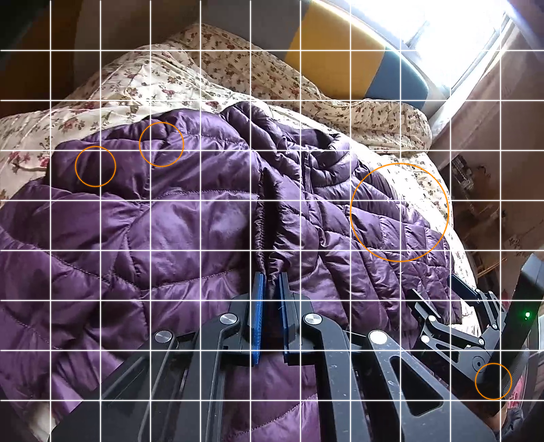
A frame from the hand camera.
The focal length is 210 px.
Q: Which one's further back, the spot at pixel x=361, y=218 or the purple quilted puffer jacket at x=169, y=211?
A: The spot at pixel x=361, y=218.
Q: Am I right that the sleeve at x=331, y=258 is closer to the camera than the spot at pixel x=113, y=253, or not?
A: No.
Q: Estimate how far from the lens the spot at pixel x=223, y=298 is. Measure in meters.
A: 0.120 m.
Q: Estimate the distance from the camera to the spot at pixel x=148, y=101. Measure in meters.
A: 0.286 m.
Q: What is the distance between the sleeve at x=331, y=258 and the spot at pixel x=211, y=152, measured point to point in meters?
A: 0.125 m.
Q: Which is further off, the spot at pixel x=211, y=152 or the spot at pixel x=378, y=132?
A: The spot at pixel x=378, y=132.
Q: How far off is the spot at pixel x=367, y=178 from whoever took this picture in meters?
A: 0.262 m.
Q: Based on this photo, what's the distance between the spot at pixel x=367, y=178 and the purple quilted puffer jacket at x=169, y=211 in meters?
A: 0.248 m.
